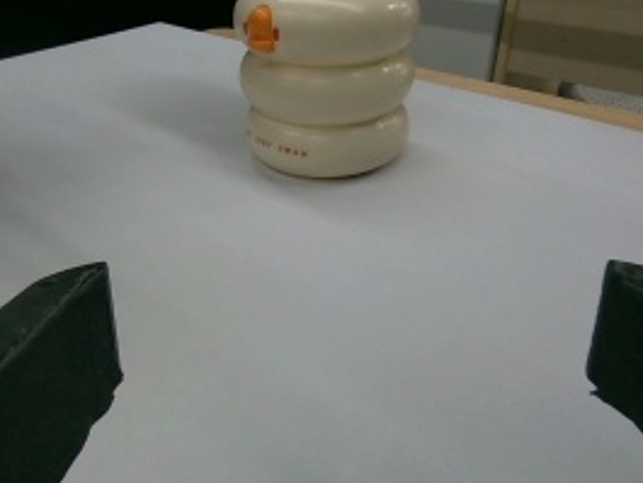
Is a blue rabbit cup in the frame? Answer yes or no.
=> No.
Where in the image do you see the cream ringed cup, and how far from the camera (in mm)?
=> 328,74, 276 mm
